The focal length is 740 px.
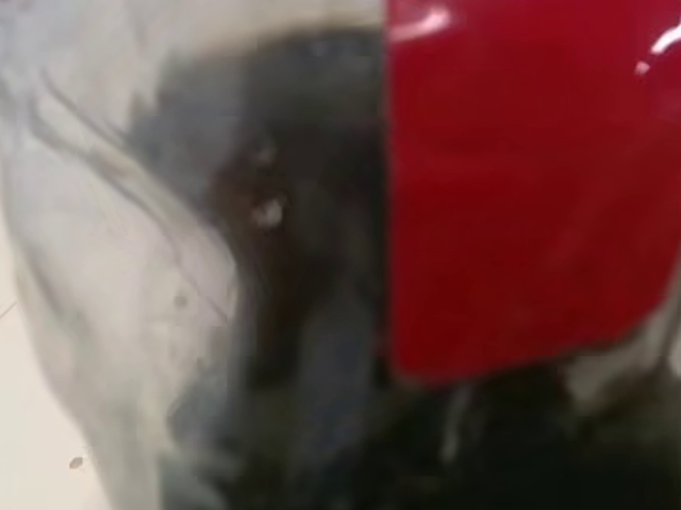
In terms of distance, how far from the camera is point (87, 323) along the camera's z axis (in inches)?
8.43

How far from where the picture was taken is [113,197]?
0.702 feet

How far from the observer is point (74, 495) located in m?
0.240

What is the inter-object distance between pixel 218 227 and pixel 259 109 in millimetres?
34

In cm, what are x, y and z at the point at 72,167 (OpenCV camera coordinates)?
(-8.6, -2.8, 23.2)

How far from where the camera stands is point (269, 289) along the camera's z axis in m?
0.169

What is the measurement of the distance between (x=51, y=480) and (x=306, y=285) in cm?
13.5

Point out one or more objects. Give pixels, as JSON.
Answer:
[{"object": "glossy red label", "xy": [541, 77]}, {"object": "dark drink", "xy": [468, 505]}]

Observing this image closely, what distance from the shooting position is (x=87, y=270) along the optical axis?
8.52 inches

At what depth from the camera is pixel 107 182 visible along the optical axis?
21.7 centimetres

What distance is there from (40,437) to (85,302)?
7.0 cm

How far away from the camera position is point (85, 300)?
21.5 cm

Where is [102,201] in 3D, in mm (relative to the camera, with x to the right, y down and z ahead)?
(-71, -16, 217)

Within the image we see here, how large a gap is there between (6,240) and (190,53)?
0.168 metres

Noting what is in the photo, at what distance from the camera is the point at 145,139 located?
210 millimetres
